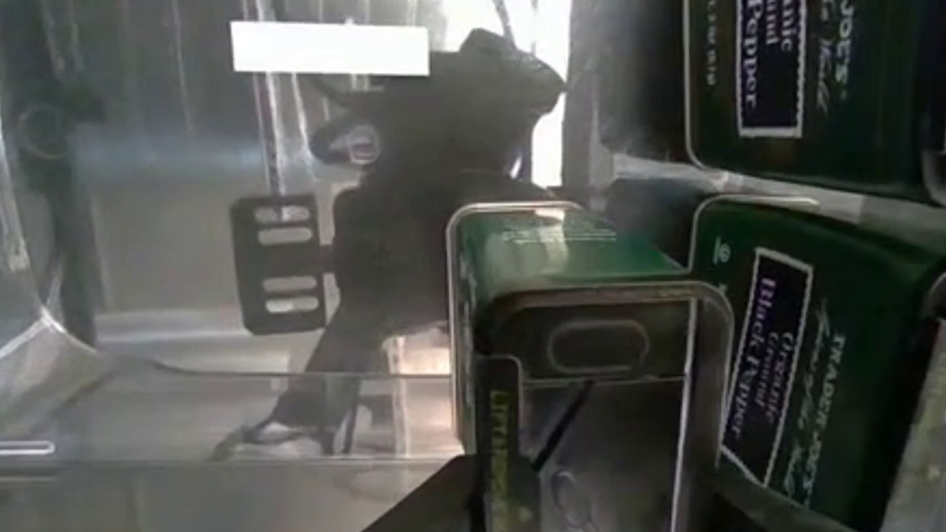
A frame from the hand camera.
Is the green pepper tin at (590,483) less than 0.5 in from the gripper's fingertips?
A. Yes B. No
B.

